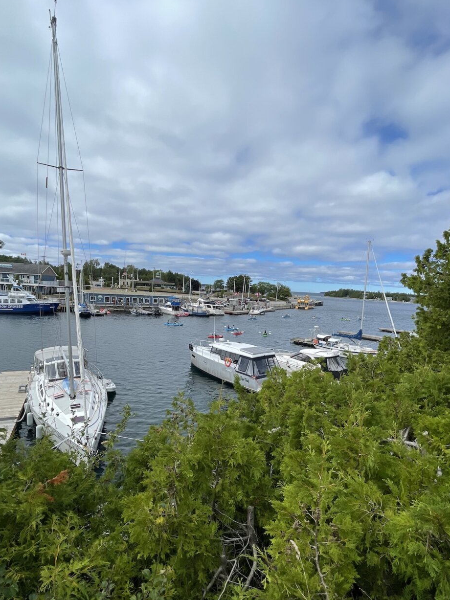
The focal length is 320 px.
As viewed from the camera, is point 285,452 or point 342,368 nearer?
point 285,452

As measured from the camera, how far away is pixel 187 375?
27530 millimetres

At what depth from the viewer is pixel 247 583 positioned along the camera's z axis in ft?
7.29

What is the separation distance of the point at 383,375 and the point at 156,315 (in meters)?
72.3

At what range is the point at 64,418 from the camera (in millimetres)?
11638

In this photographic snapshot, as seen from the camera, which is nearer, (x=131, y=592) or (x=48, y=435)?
(x=131, y=592)

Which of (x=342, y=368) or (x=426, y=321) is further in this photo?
(x=342, y=368)

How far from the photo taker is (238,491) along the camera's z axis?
2.77 meters

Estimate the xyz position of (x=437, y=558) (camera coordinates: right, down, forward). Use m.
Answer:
(1.28, 1.58, 1.85)

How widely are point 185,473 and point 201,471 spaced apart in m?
0.39

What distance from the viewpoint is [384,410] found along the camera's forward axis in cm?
360

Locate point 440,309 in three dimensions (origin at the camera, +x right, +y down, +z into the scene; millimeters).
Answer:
(4893, 313, 7556)

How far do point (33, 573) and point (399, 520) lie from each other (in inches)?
103

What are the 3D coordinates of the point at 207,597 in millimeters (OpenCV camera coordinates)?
(-147, 2450, 2383)

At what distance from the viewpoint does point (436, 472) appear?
94.2 inches

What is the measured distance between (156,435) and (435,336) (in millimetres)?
6902

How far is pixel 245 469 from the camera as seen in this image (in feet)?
9.86

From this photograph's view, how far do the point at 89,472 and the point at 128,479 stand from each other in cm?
47

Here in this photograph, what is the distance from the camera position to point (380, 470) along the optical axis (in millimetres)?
2671

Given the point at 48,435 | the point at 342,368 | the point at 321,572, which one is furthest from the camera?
the point at 342,368

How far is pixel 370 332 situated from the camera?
69753 millimetres

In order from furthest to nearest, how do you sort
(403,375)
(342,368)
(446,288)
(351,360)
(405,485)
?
(342,368), (446,288), (351,360), (403,375), (405,485)

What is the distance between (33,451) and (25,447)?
2.36ft
